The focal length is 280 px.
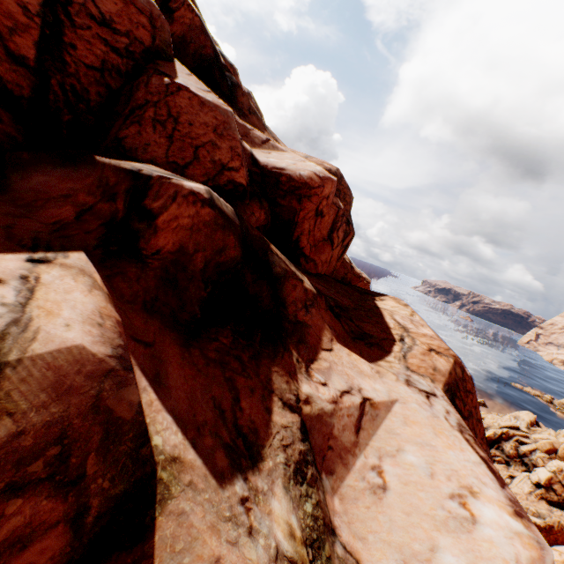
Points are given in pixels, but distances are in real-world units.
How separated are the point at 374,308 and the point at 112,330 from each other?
13.2 metres

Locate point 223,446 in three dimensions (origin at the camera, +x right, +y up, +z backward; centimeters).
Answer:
(-115, -323, -555)

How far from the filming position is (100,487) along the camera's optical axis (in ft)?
11.9

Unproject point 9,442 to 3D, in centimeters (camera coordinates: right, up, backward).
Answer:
(-294, -174, -304)

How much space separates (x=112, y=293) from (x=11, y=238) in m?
1.88

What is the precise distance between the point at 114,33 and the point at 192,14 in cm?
794

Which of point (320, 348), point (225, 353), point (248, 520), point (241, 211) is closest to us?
point (248, 520)

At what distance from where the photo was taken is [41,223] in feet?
19.6

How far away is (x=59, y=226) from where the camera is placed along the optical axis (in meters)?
6.14

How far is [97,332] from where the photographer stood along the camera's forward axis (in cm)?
434

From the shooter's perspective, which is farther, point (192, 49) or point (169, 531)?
point (192, 49)

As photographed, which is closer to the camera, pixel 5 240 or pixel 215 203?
pixel 5 240

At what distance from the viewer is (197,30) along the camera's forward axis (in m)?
16.4

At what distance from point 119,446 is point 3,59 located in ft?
39.2

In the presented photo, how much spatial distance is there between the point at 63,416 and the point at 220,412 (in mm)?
3264

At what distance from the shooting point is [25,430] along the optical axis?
317 centimetres

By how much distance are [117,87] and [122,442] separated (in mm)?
12810

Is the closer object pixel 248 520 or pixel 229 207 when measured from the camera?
pixel 248 520

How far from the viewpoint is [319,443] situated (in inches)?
293

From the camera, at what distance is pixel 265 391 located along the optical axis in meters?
7.33

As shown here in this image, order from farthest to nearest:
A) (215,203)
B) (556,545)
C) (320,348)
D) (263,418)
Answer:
(556,545), (320,348), (215,203), (263,418)

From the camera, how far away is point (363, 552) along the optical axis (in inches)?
239

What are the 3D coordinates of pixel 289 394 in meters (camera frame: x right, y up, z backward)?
(0.20, -3.06, -7.69)
